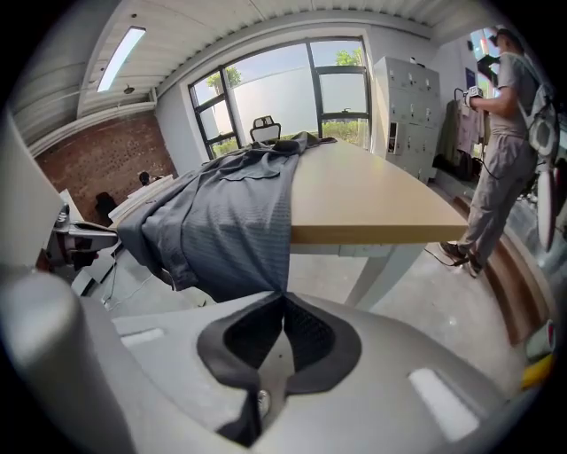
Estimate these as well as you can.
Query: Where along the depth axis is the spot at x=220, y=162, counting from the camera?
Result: Around 0.476 m.
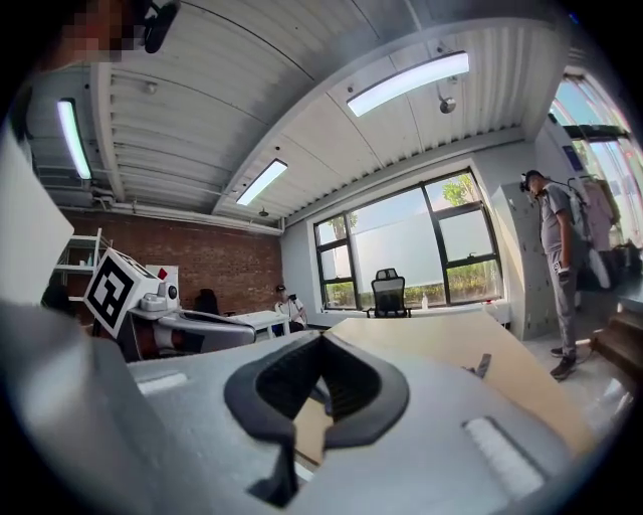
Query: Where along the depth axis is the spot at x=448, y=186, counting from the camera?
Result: Around 2.032 m.
